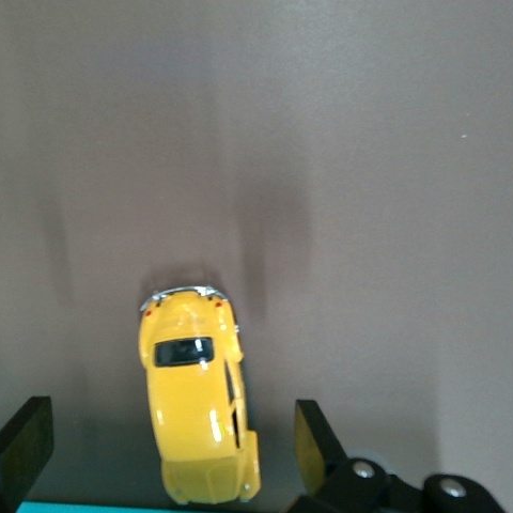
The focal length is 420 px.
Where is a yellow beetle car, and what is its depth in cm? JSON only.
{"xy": [188, 344], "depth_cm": 16.6}
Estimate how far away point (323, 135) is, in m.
0.182
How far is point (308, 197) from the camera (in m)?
0.187
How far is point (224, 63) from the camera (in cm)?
18.0
